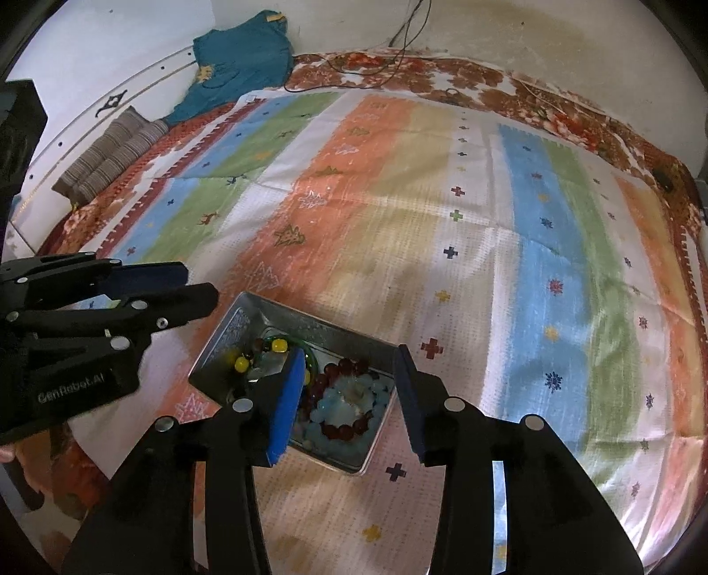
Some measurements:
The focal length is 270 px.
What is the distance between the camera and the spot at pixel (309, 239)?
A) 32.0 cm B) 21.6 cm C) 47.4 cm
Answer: A) 32.0 cm
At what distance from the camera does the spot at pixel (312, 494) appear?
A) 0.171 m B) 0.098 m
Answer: A) 0.171 m
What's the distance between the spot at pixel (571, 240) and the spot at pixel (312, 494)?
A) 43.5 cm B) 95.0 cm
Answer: A) 43.5 cm
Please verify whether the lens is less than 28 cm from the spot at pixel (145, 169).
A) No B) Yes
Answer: A) No
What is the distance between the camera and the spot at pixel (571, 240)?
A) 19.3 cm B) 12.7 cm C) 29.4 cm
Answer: C) 29.4 cm
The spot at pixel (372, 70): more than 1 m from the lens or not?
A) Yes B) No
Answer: B) No
